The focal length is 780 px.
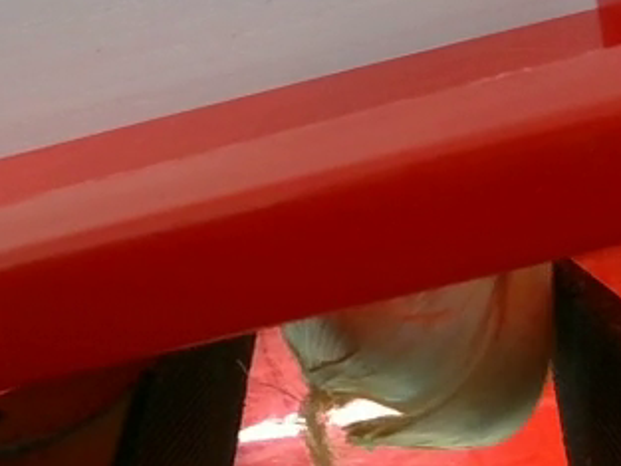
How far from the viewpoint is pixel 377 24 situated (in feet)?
0.436

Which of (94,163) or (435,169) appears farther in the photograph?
(94,163)

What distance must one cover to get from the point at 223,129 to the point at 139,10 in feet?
0.081

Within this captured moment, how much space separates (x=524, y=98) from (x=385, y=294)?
2.2 cm

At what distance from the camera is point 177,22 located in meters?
0.135

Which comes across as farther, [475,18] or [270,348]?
[270,348]

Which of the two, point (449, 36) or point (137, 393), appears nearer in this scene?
point (137, 393)

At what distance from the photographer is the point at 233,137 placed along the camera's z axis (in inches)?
5.49

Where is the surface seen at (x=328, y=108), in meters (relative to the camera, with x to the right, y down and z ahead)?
(0.003, -0.023, 0.137)

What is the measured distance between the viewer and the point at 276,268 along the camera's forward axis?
71 millimetres

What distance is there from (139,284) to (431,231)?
27mm

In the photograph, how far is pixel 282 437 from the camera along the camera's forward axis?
0.597 feet

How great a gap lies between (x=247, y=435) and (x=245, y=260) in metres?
0.119

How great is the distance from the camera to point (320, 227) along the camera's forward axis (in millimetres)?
69

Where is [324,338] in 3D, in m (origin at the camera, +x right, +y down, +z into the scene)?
(0.002, 0.015, 0.117)

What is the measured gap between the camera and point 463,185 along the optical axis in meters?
0.066

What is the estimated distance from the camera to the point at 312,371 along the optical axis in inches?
4.82
